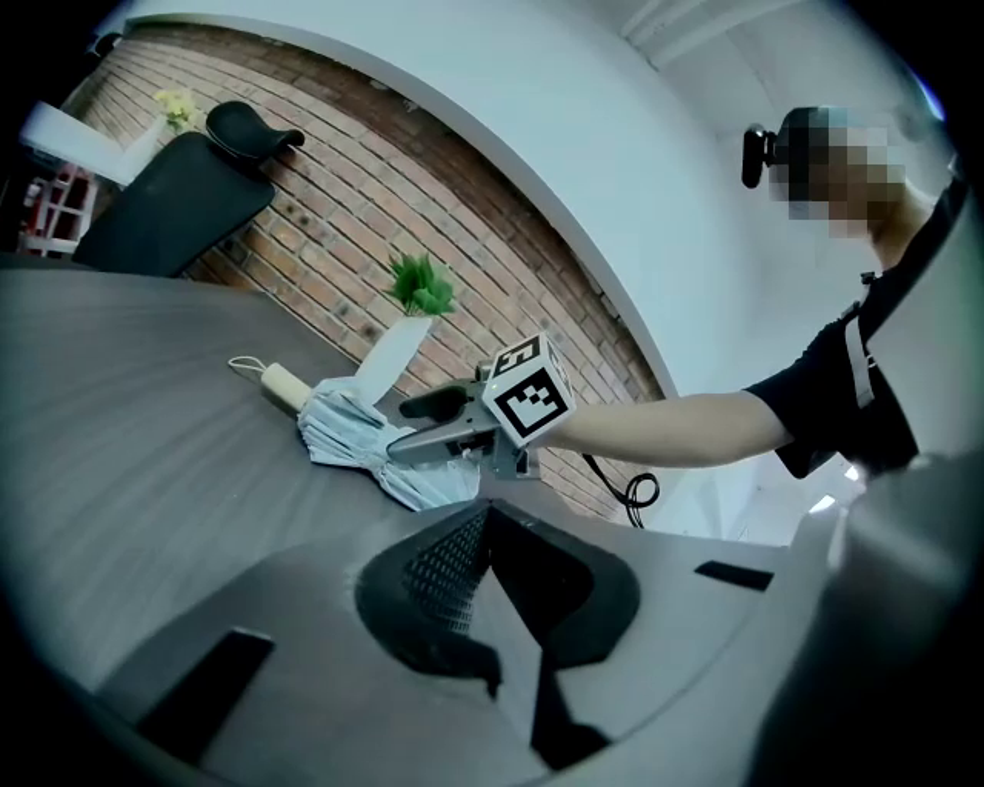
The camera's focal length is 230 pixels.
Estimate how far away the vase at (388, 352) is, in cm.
44.8
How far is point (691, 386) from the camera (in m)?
0.921
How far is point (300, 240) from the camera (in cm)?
44.6
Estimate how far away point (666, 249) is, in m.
0.671
